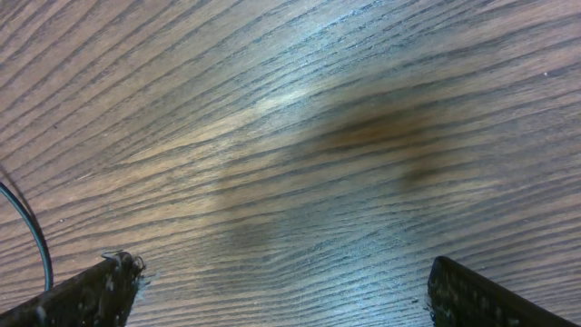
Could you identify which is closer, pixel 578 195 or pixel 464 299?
pixel 464 299

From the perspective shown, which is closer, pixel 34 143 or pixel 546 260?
pixel 546 260

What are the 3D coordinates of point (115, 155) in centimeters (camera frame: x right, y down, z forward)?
(-9.4, -0.3, 16.0)

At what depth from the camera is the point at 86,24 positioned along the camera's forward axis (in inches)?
5.76

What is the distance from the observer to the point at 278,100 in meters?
0.134

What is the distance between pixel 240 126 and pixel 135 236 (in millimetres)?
93

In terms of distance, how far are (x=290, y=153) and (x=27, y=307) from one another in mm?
101

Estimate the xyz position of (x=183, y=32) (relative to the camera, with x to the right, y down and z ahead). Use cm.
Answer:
(-4.9, -6.1, 13.7)

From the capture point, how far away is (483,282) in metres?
0.074

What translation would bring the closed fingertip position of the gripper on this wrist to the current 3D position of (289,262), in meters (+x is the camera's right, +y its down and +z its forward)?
(0.001, 0.017, 0.057)

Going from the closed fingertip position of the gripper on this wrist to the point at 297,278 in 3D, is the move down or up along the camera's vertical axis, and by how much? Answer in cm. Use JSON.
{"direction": "down", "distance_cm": 2.5}

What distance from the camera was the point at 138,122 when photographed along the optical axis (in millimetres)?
152

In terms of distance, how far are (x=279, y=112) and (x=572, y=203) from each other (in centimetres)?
12.7

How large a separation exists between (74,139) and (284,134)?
0.120 m

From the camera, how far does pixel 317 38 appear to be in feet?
0.410

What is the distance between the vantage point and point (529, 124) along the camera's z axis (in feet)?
0.378

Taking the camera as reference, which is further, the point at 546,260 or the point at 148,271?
the point at 148,271

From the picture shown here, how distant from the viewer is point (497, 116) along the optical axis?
11.7 centimetres

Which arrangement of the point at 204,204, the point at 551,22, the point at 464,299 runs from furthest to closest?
the point at 204,204
the point at 551,22
the point at 464,299

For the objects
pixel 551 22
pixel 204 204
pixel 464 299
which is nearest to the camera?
pixel 464 299

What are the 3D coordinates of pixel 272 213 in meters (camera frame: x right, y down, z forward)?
(-0.007, 0.025, 0.147)

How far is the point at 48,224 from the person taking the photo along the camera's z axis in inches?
7.16

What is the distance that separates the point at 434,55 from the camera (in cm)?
11.7

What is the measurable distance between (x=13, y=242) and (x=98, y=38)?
0.150 m

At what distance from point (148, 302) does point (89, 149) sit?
3.82 inches

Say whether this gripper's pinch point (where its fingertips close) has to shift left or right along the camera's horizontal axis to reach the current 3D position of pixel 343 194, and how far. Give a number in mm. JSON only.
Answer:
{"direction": "right", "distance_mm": 26}

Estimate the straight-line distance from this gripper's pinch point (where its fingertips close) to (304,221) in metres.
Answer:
0.051
